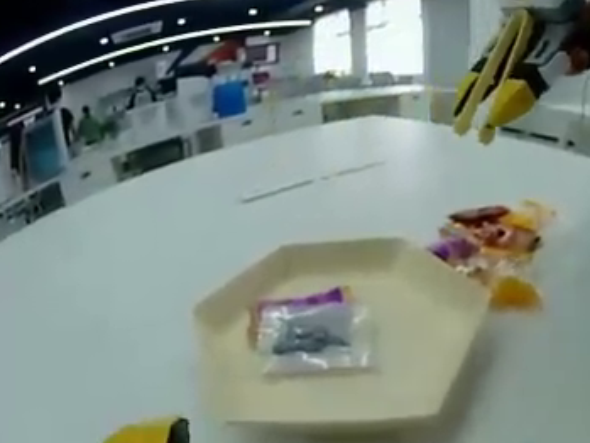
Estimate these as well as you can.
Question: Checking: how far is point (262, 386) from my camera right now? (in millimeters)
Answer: Roughly 221mm.

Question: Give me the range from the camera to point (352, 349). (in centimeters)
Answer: I'd estimate 23.1cm.

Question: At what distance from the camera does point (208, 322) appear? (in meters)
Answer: It's about 0.273m away.

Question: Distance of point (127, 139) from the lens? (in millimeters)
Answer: 2261mm.

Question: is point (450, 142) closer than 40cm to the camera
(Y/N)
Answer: N

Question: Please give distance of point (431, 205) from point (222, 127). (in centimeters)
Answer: It's about 220.2cm.

